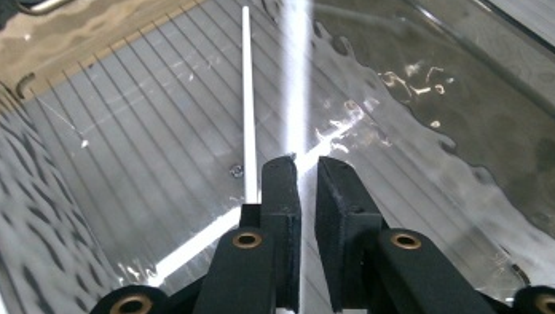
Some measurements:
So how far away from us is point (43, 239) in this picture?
I'd estimate 12.0cm.

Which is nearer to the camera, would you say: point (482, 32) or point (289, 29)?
Point (482, 32) is closer to the camera.

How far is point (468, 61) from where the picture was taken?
13.6cm or so.

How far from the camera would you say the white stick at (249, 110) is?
I'd estimate 19.5cm.

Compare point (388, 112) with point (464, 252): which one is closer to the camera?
Point (464, 252), it seems.

